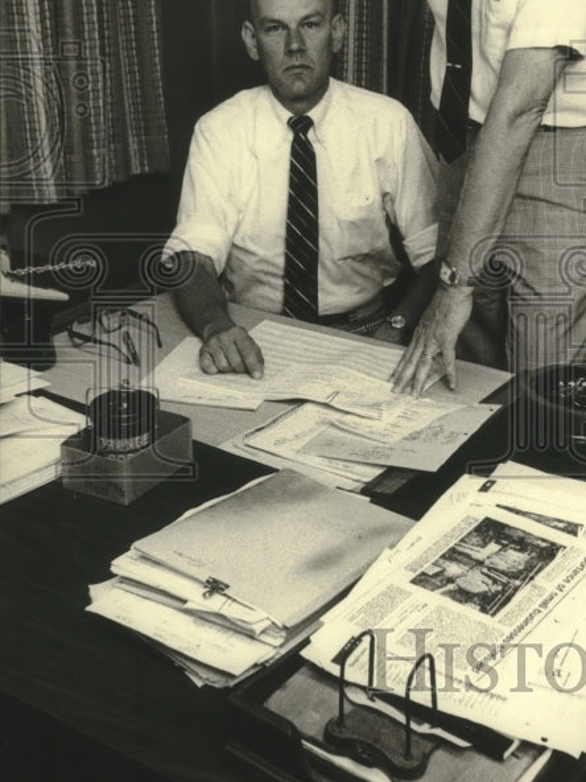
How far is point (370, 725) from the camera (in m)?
0.869
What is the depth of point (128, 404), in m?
1.362
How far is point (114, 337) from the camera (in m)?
1.875
